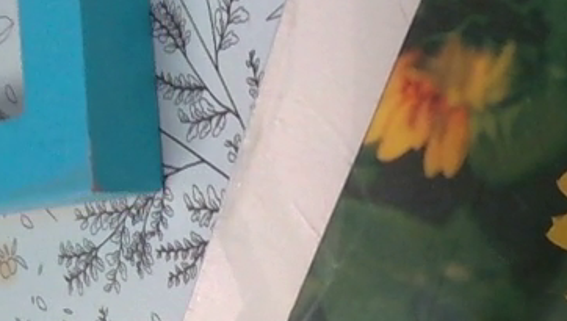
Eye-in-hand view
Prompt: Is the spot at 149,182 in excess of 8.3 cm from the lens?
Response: yep

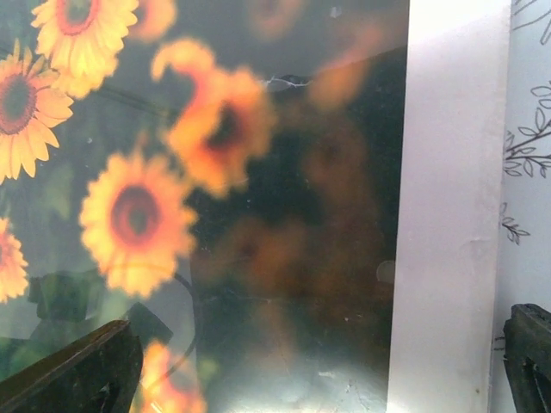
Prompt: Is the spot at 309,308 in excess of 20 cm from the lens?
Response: nope

